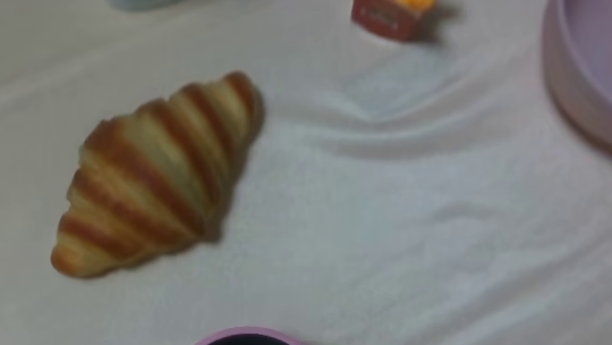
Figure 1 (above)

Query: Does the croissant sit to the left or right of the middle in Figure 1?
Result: Left.
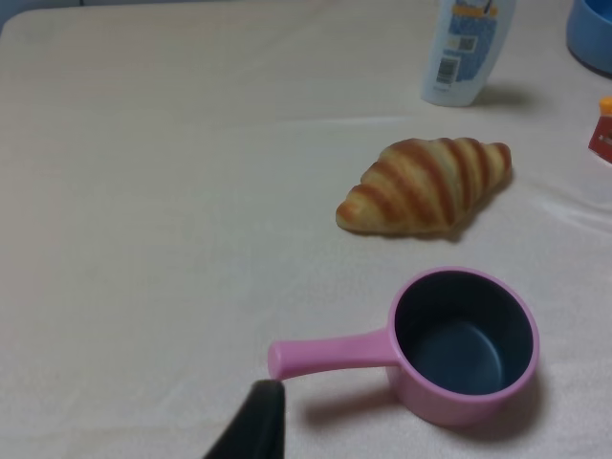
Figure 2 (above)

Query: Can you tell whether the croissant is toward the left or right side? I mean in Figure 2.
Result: Right.
